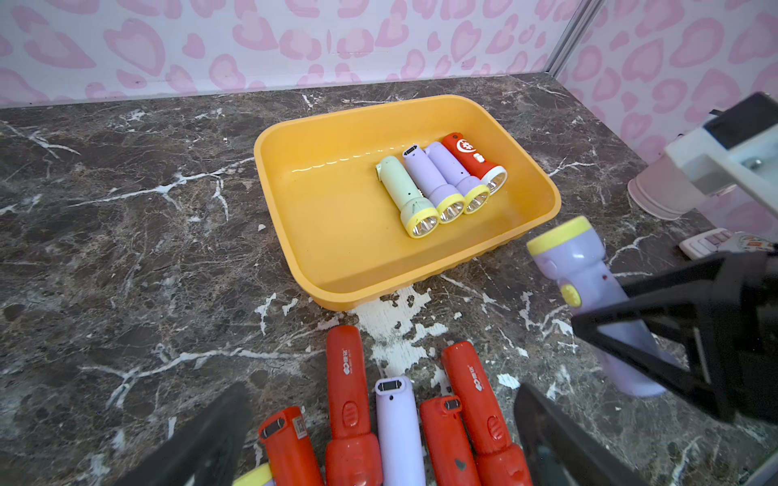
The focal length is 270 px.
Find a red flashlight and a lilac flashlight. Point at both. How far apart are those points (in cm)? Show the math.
Red flashlight: pixel (501, 463), depth ≈ 22.4 cm
Lilac flashlight: pixel (439, 191), depth ≈ 36.8 cm
Offset across the image ≈ 23.5 cm
Depth offset = 36.8 - 22.4 = 14.4 cm
Straight-line distance = √(offset across the image² + depth offset²) = √(23.5² + 14.4²) = 27.6 cm
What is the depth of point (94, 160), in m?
0.37
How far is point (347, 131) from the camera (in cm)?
39.7
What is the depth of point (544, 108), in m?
0.60
